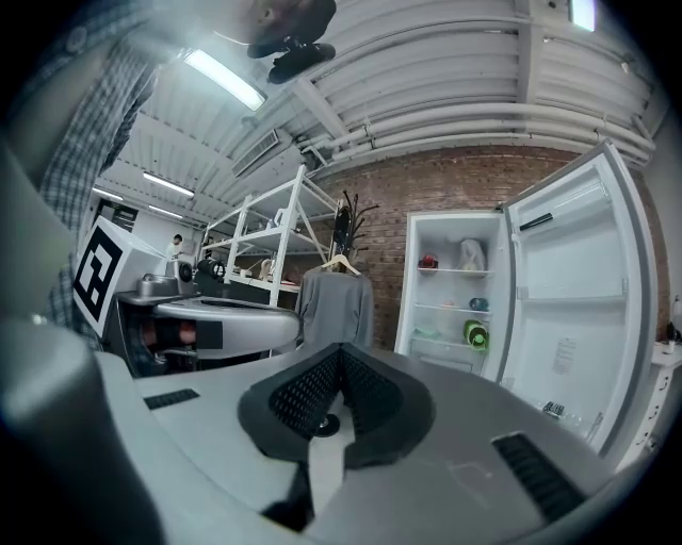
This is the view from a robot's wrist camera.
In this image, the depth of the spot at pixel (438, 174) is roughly 1.24 m.
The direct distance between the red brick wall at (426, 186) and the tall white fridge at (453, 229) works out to 0.79 m.
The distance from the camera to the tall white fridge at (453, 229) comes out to 0.74 m.
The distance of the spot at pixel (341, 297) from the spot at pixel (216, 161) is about 3.23 m.
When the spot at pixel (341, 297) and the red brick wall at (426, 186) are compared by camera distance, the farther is the red brick wall at (426, 186).
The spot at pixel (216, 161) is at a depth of 2.11 m.
